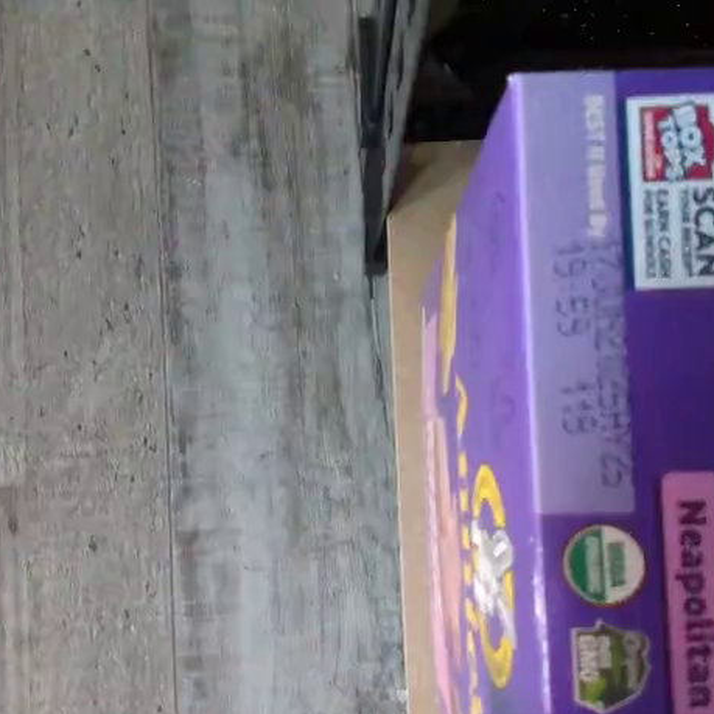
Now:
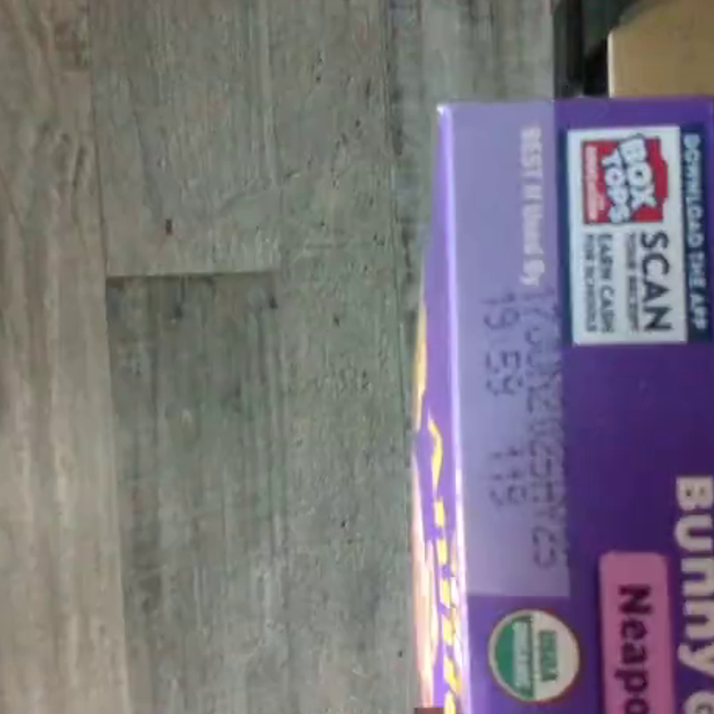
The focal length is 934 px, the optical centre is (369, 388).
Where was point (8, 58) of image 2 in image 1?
out of view
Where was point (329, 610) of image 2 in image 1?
out of view
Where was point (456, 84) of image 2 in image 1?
[247, 261]
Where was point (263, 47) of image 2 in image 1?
[13, 219]
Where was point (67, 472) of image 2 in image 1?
out of view
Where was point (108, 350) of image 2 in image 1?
out of view
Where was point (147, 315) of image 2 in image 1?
out of view
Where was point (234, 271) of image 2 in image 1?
out of view
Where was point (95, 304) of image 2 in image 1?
out of view
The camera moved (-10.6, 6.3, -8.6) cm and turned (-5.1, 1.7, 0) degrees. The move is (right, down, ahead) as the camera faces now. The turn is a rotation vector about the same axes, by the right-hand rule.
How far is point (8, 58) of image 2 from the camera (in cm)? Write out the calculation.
In image 1: out of view, so can't triangulate
Depth ≈ 45.2 cm
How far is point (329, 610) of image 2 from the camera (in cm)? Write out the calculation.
In image 1: out of view, so can't triangulate
Depth ≈ 46.5 cm
